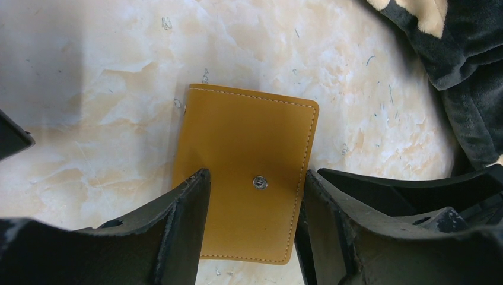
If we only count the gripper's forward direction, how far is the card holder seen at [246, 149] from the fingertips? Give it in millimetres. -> 12 millimeters
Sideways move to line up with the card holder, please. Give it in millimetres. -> 5 millimeters to the left
